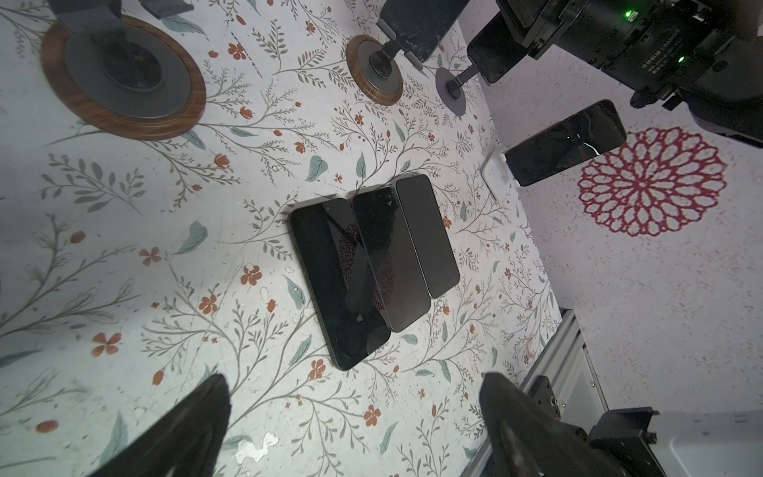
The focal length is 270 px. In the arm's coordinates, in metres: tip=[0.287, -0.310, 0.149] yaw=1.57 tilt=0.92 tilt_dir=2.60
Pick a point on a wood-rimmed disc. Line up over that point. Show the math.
Wood-rimmed disc: pixel (382, 88)
Going straight down, the gripper lands at: (252, 353)
Offset right in the image ≈ 0.133 m
Offset up in the image ≈ 0.299 m
Image right, in the arm's axes = (cos(yaw), sin(yaw)) = (cos(1.57), sin(1.57)) = (0.001, 1.000)
Image up, in the arm's axes = (-sin(yaw), cos(yaw)) = (-1.000, 0.001)
Move = offset right × image right + offset up × image up = 0.133 × (0.001, 1.000) + 0.299 × (-1.000, 0.001) = (-0.299, 0.133) m
New position = tip + move = (0.287, -0.310) + (-0.299, 0.133) = (-0.012, -0.177) m
Length of the move = √((-0.299)² + 0.133²) = 0.327 m
Lined up before the move (within 0.02 m)? 0.327 ≥ 0.02, so no
